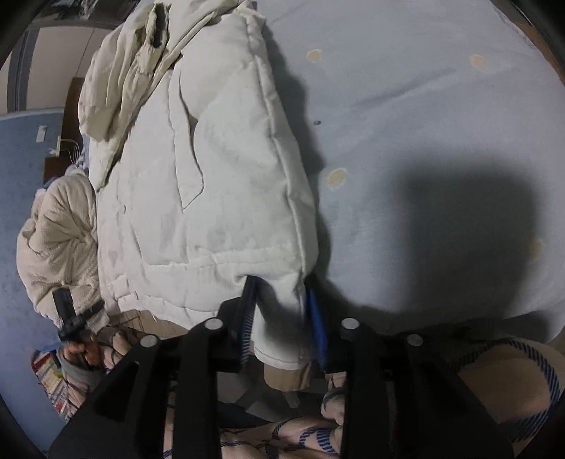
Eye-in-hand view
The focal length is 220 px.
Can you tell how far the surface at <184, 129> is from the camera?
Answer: 15.1 cm.
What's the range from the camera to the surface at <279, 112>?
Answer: 11.0 cm.
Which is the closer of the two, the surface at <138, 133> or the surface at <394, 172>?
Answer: The surface at <394, 172>.
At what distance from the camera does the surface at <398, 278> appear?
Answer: 10.1 cm.
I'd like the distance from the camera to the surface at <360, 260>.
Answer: 11.1 cm.
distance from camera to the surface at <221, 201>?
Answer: 12.8 cm.
